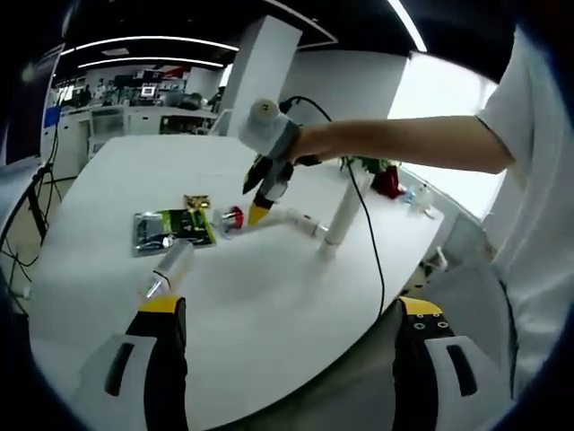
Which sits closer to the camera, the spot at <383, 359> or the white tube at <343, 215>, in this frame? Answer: the spot at <383, 359>
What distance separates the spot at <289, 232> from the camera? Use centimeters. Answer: 42.9 centimeters
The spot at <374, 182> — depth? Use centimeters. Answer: 109.8 centimeters
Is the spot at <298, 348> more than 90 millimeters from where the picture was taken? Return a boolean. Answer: true
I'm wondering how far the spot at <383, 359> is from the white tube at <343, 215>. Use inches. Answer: 10.5 inches
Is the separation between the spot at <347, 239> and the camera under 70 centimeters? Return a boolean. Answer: true
